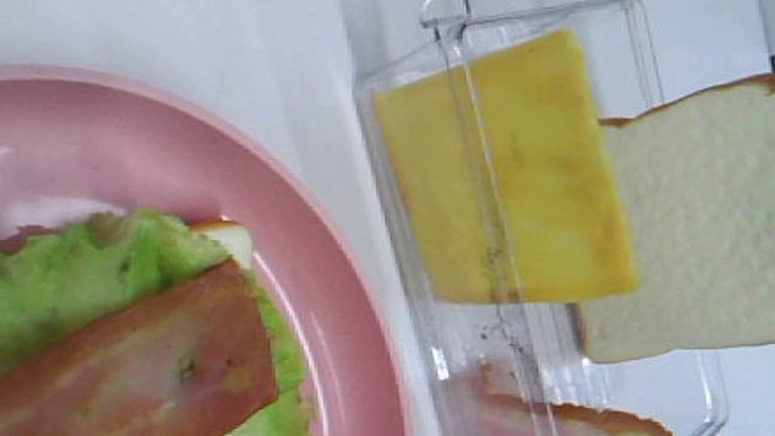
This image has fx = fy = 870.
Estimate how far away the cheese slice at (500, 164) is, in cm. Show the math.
True span ≈ 7.9 cm
Edges: (473, 60), (537, 301)
Span in pixels = √((537 − 473)² + (301 − 60)²) = 249 px
Distance = focal length × true span ÷ span in pixels = 870 × 7.9 ÷ 249 = 27.6 cm
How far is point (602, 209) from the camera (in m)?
0.26
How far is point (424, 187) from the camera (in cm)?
30.7
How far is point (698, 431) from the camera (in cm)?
37.7
